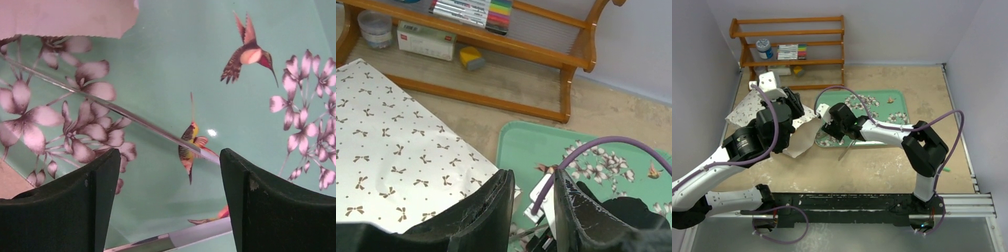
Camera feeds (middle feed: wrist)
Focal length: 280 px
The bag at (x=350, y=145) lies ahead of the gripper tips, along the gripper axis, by 5.6 inches.
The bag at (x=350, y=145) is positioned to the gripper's left.
